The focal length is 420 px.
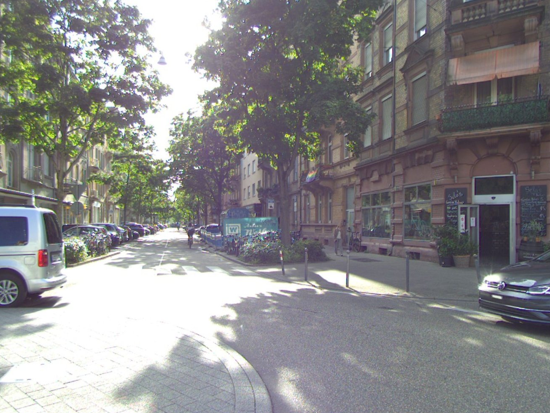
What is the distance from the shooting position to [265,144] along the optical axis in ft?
60.5

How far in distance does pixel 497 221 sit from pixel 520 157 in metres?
6.24

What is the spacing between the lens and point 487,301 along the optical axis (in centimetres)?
680

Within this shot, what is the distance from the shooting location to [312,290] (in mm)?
9849

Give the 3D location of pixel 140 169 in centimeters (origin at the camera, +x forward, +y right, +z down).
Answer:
(3590, -1194, -313)

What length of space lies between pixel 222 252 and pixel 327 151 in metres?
11.0

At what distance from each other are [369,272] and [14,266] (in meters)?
9.73

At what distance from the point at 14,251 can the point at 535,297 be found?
330 inches

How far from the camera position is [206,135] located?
130 feet

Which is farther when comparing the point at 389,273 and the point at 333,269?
the point at 333,269

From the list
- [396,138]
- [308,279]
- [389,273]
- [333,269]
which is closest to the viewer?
[308,279]

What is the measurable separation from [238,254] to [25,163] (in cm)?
1836

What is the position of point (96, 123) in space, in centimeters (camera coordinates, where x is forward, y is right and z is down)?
(1686, -745, -332)

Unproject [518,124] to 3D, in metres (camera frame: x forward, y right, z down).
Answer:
(14.17, 7.74, -2.50)

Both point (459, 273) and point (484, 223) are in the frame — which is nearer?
point (459, 273)

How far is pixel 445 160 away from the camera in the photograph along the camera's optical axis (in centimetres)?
1608

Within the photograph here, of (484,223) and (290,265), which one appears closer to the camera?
(290,265)

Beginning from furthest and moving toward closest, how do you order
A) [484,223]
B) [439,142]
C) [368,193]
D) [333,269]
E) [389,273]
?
[368,193]
[484,223]
[439,142]
[333,269]
[389,273]

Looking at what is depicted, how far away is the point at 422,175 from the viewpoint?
1728 centimetres

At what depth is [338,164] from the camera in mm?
25924

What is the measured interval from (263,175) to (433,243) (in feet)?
105

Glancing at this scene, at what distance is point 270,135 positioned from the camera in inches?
854

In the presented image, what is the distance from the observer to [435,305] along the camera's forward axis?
8.14m
